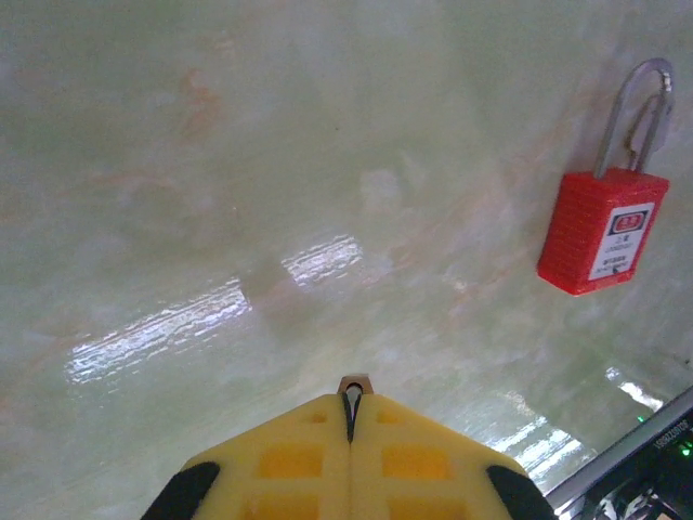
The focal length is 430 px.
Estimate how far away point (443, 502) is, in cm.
5.8
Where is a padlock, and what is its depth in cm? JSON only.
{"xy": [607, 206], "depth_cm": 15.3}
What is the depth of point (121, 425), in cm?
12.2
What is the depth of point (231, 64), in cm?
9.6
